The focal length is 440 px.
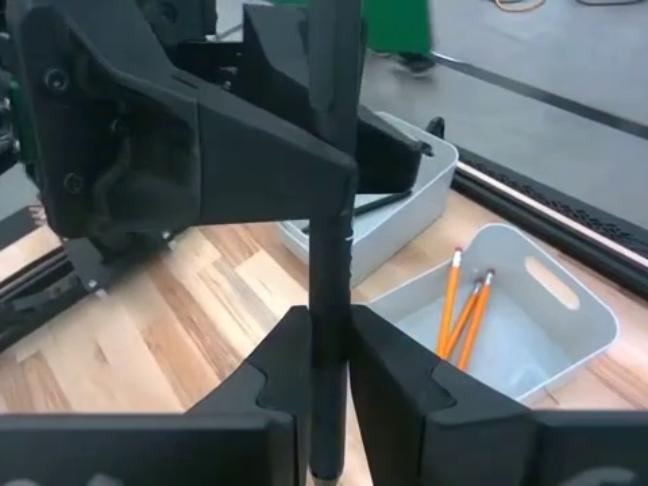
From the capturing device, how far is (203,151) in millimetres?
94

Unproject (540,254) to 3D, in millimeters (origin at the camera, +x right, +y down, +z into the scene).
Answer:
(186, 10, 395)

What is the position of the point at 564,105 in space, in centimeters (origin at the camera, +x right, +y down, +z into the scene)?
(104.8, -59.9, 200.5)

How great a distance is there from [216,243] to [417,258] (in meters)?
0.248

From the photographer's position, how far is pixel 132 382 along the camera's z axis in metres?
0.446

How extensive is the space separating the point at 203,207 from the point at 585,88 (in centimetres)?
240.1

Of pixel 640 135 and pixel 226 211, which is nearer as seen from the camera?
pixel 226 211

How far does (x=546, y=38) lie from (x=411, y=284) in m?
2.484

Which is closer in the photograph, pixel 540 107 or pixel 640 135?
pixel 640 135

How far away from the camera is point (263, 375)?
69 mm

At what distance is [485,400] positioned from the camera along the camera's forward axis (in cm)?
6.3

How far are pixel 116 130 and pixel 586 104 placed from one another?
229.6 cm

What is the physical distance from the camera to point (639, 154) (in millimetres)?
1757

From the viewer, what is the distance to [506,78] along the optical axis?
7.234 feet

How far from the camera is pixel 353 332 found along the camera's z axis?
0.096 m

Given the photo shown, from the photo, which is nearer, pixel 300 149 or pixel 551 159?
pixel 300 149

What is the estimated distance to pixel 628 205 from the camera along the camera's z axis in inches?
63.22
